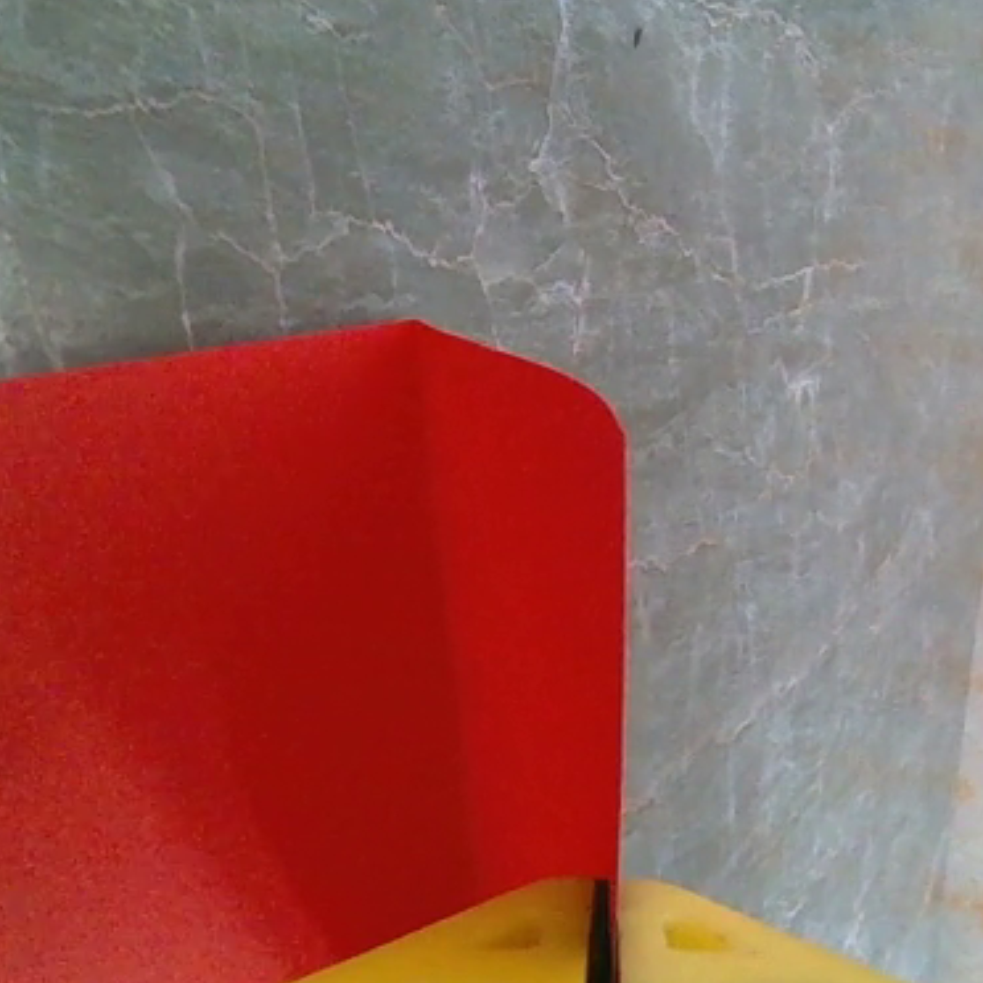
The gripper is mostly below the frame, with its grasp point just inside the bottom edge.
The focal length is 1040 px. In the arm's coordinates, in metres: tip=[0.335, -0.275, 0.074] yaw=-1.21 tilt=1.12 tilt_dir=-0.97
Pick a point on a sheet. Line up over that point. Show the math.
Sheet: at (170, 764)
Going straight down, the gripper lands at: (182, 813)
Gap right in the picture ≈ -0.001 m
Gap up in the picture ≈ 0.006 m
Picture right, in the arm's axes = (cos(yaw), sin(yaw)) = (cos(-1.21), sin(-1.21)) = (0.353, -0.936)
Picture up, in the arm's axes = (-sin(yaw), cos(yaw)) = (0.936, 0.353)
Move = gap right × picture right + gap up × picture up = -0.001 × (0.353, -0.936) + 0.006 × (0.936, 0.353) = (0.005, 0.003) m
Goal = tip + move = (0.335, -0.275) + (0.005, 0.003) = (0.340, -0.272) m
Distance to move = √(0.005² + 0.003²) = 0.006 m
Already lined up (within 0.02 m)? 0.006 < 0.02, so yes
